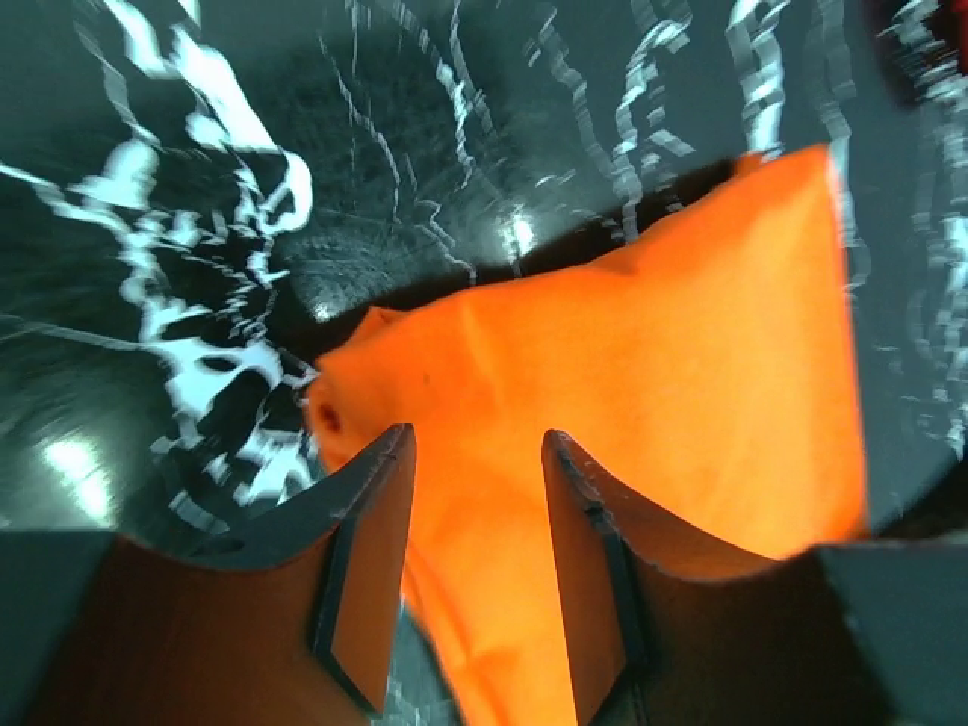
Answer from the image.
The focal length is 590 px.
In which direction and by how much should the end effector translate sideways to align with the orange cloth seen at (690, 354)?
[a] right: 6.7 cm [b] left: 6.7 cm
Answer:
a
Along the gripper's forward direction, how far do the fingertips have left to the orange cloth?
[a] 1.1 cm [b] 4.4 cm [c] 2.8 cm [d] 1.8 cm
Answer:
b
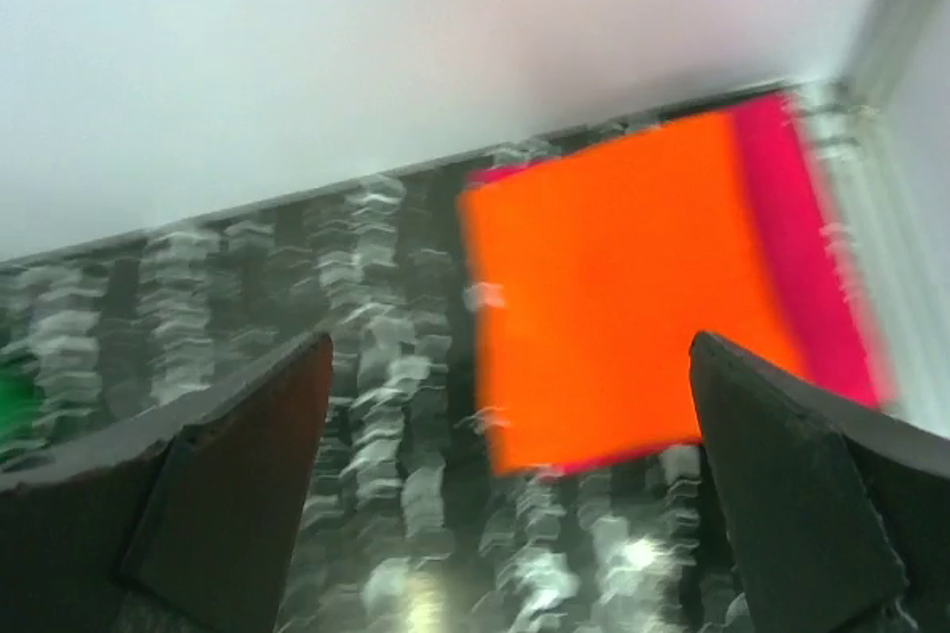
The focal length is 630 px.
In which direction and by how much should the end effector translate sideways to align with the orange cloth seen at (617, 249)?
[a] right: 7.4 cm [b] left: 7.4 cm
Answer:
a
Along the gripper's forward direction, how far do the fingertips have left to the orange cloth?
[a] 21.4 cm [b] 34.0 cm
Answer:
a
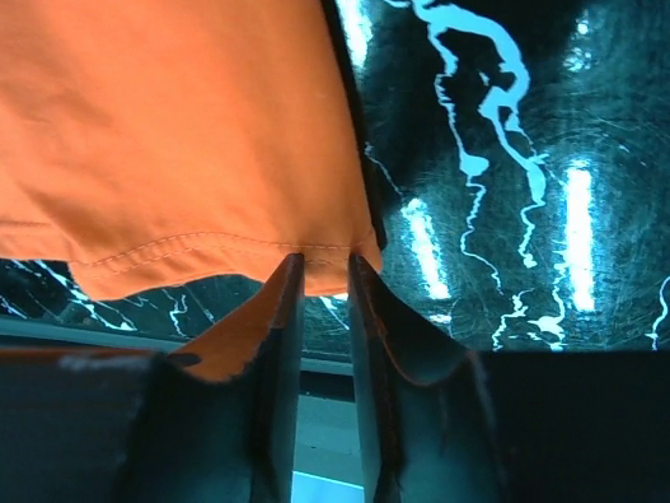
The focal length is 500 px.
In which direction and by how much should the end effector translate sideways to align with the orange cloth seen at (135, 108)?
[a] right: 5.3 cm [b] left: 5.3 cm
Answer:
b
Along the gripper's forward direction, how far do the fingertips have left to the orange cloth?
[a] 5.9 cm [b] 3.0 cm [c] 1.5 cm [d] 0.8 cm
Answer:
b
